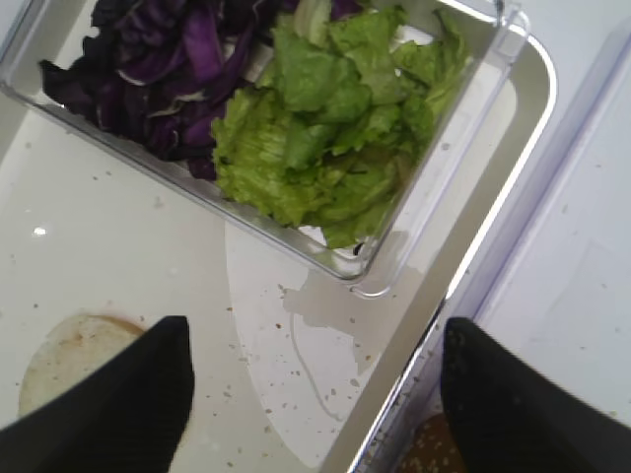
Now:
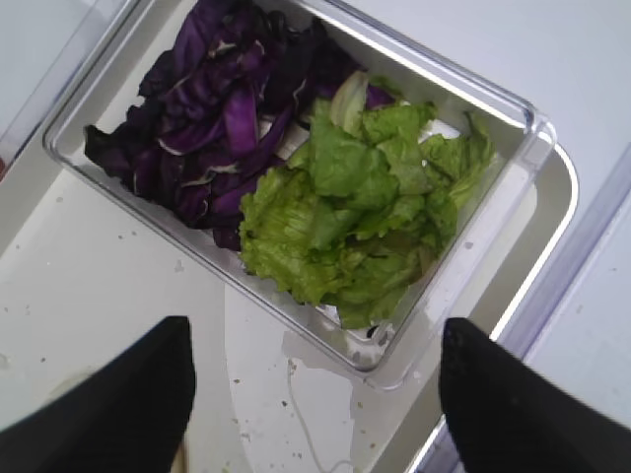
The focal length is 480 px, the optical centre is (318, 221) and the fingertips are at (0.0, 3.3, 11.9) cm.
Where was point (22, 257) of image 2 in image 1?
out of view
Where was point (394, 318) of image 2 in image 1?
[378, 233]
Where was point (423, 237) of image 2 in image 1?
[400, 146]
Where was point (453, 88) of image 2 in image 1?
out of view
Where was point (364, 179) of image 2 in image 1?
[334, 90]
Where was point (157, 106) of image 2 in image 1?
[111, 35]
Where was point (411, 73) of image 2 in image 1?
out of view
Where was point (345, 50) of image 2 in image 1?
out of view
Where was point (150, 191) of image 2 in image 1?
[116, 126]
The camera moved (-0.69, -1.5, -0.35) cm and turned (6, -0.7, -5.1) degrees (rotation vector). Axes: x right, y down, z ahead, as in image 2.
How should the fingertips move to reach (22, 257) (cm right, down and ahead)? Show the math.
In image 1: out of view, so can't triangulate
Estimated depth ≈ 27.8 cm
Right of the camera ≈ -16.9 cm
Down from the camera ≈ 2.1 cm
From the fingertips = (right, down, depth) - fingertips = (-16.9, 2.1, 27.8) - (0.0, 3.3, 11.9) = (-16.9, -1.2, 15.9) cm
Is that point where the fingertips would close? no
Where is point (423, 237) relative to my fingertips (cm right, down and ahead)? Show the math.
In image 1: (400, 146)
Lens distortion: small
Without the rotation = (400, 146) rotated by (-6, 0.7, 5.1) degrees = (409, 204)
Disparity in y = 204 - 237 = -33 px
Pixels from centre = 204 - 221 = -17 px
Depth = (focal length · move down - pixels from centre · move ahead) / disparity = (480 · (-1.5) - (-17) · (-0.35)) / (-33) = (-720 - 5.95) / (-33) = -725.95 / (-33) = 22.0 cm
Right of the camera = (x - centre x) · depth / focal length = (423 - 318) · 22.0 / 480 = 4.8 cm
Down from the camera = (y - centre y) · depth / focal length = (237 - 221) · 22.0 / 480 = 0.7 cm
From the fingertips = (right, down, depth) - fingertips = (4.8, 0.7, 22.0) - (0.0, 3.3, 11.9) = (4.8, -2.6, 10.1) cm
Is that point where the fingertips would close? no
